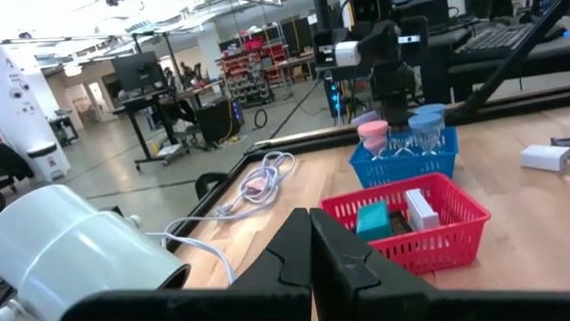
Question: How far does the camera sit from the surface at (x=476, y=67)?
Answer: 0.87 m.

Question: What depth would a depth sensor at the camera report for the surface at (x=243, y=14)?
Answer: 4.85 m.

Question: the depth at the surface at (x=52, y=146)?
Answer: 4.44 m.

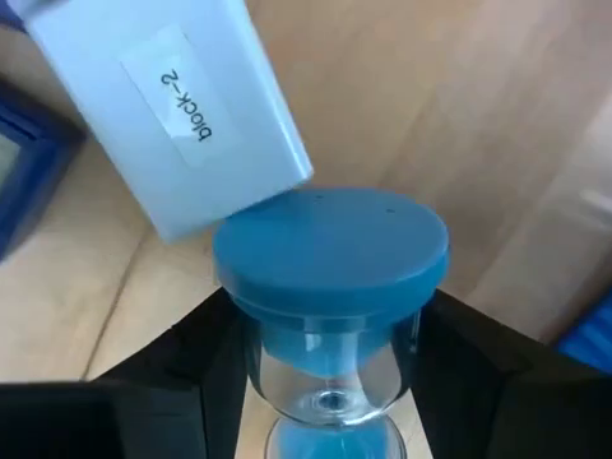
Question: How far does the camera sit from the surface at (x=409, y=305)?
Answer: 0.07 m.

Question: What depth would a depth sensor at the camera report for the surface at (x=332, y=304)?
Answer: 0.07 m.

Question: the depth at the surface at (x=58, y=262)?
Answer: 0.11 m.

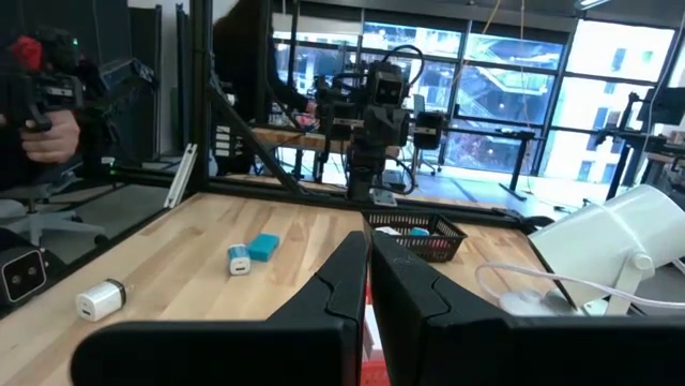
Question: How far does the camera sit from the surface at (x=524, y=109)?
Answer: 4.36 m.

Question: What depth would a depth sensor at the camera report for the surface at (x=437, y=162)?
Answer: 4.57 m.

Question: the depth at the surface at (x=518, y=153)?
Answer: 4.39 m.

